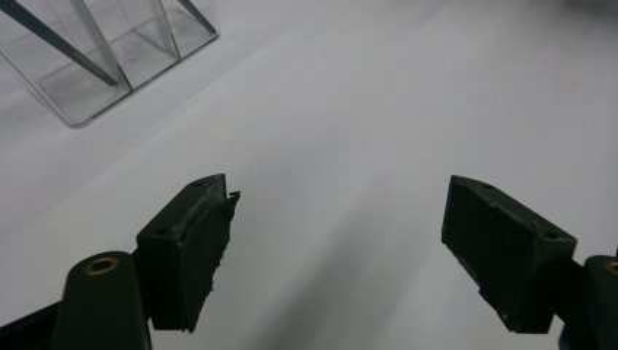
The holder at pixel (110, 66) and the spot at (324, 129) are 5.4 inches apart.
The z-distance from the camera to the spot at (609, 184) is 7.6 inches.
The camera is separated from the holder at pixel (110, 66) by 7.5 inches.
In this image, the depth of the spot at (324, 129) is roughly 8.1 inches.
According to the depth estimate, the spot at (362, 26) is 10.4 inches from the camera.
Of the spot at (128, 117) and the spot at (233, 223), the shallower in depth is the spot at (233, 223).
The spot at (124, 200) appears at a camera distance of 6.8 inches.
